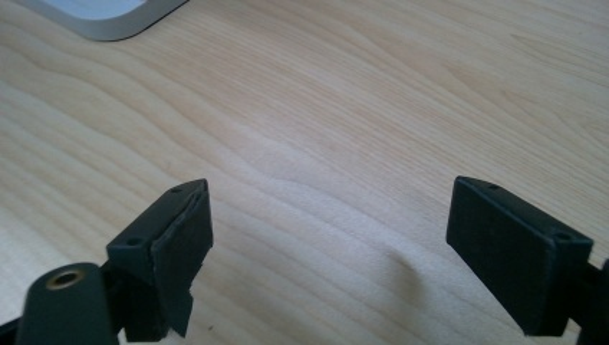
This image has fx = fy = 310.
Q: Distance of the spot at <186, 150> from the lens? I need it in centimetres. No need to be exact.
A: About 14 centimetres.
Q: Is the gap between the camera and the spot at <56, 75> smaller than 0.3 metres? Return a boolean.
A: True
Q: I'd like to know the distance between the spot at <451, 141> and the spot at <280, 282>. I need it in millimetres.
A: Estimated: 101 millimetres.
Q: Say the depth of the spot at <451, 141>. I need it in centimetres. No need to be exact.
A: Estimated at 15 centimetres.
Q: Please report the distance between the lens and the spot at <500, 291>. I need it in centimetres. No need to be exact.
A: It's about 7 centimetres away.
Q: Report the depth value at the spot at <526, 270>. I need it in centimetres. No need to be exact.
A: It's about 7 centimetres away.
